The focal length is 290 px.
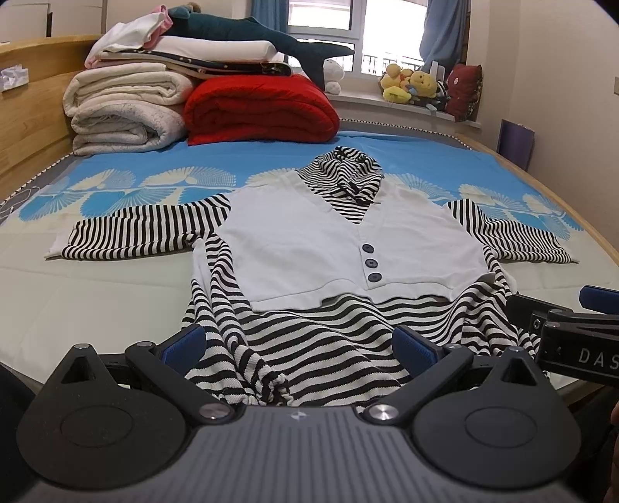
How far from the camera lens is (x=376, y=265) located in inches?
17.19

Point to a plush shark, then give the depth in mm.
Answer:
(252, 35), 901 mm

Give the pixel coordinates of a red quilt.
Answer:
[259,108]

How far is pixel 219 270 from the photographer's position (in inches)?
15.11

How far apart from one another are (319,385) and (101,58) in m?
1.326

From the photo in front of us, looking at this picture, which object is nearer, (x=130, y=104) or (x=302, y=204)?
(x=302, y=204)

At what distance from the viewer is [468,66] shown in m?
1.182

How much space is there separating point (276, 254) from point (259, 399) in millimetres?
248

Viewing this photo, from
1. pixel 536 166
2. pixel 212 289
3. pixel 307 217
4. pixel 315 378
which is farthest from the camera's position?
pixel 536 166

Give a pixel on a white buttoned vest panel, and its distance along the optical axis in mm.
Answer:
(309, 240), 484 mm

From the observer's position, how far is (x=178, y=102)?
35.14 inches

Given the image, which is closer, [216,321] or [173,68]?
[216,321]

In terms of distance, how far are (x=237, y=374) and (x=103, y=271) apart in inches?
12.26

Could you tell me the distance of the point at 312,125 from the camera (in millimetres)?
961

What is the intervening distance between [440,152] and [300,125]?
0.608 metres

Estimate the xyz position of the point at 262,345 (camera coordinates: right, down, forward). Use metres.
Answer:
(-0.043, 0.097, 0.310)

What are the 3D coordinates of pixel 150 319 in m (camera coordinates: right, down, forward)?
(-0.192, 0.078, 0.327)

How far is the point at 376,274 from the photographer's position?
1.365ft

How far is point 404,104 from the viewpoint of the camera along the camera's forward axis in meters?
1.371

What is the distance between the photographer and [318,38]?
1775 mm

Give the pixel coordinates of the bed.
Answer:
(96, 293)
